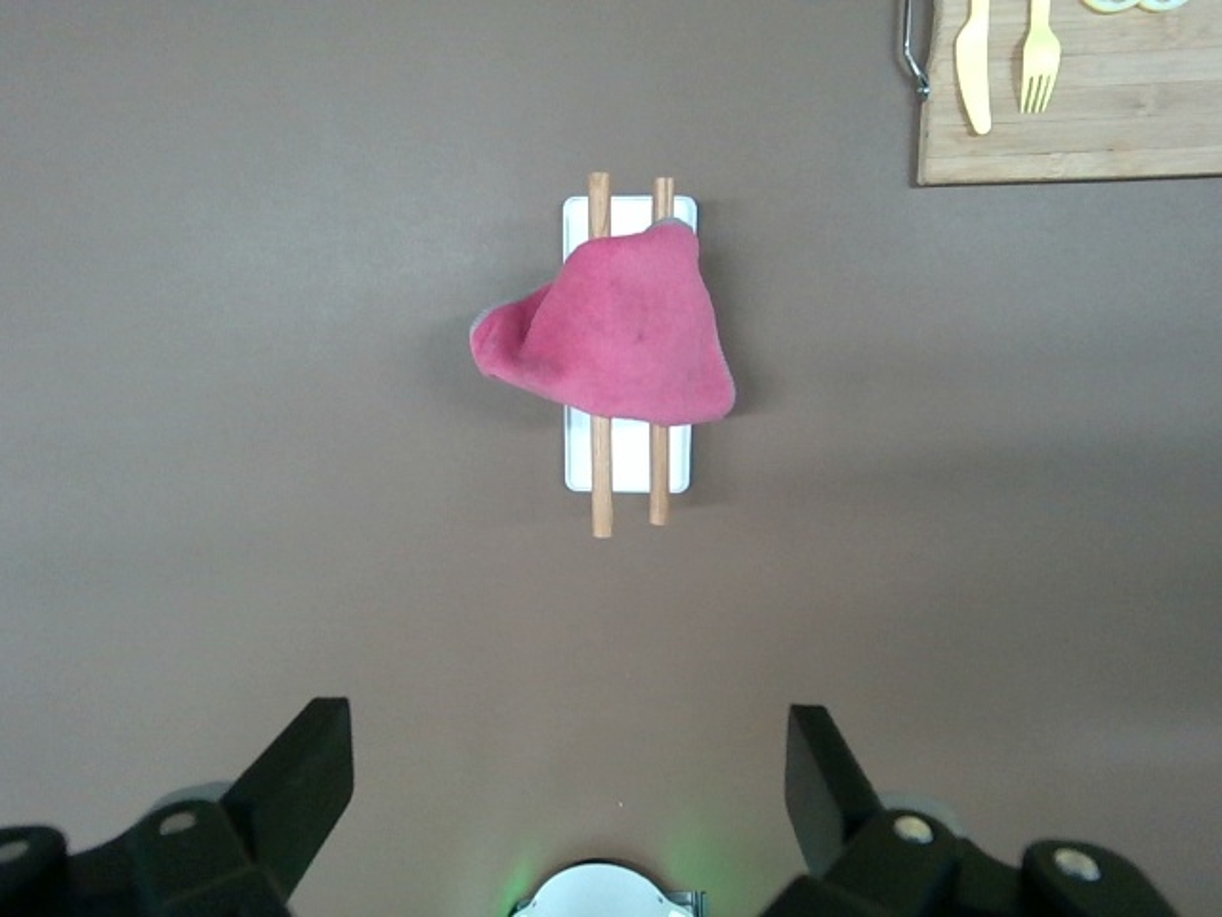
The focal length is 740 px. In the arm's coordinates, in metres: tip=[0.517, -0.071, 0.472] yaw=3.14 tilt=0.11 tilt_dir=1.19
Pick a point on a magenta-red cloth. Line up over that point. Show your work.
Magenta-red cloth: at (617, 339)
Spot straight below the gripper: (626, 442)
Gap right in the image ≈ -0.001 m
Gap up in the image ≈ 0.082 m
Image right, in the arm's axes = (cos(yaw), sin(yaw)) = (cos(3.14), sin(3.14)) = (-1.000, 0.002)
Image up, in the arm's axes = (-sin(yaw), cos(yaw)) = (-0.002, -1.000)
Move = gap right · image right + gap up · image up = -0.001 · (-1.000, 0.002) + 0.082 · (-0.002, -1.000) = (0.001, -0.082) m
Goal = tip + move = (0.517, -0.071) + (0.001, -0.082) = (0.518, -0.153) m
Distance to move = √(0.001² + (-0.082)²) = 0.082 m
Already lined up (within 0.02 m)? 0.082 ≥ 0.02, so no
